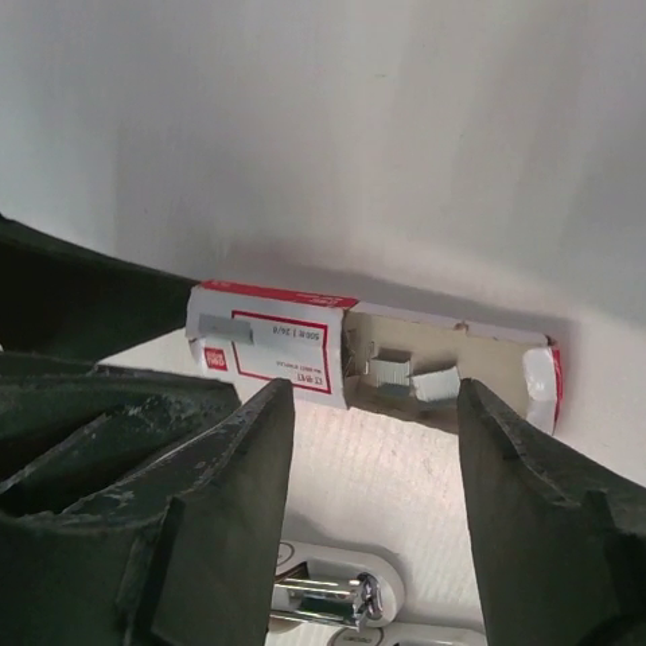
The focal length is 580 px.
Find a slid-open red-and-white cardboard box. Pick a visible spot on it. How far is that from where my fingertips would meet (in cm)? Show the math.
Where the fingertips would meet: pixel (374, 390), depth ~ 14.9 cm
Slid-open red-and-white cardboard box: pixel (374, 357), depth ~ 20.1 cm
Forward = object depth - fingertip depth = 20.1 - 14.9 = 5.2 cm
Right of the fingertips ~ -0.1 cm
Down from the fingertips ~ -0.5 cm
Distance = sqrt(forward**2 + right**2 + down**2) = sqrt(5.2**2 + (-0.1)**2 + (-0.5)**2) = 5.2 cm
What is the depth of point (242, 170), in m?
0.223
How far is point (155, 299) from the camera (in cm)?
22.4
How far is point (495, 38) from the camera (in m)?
0.172
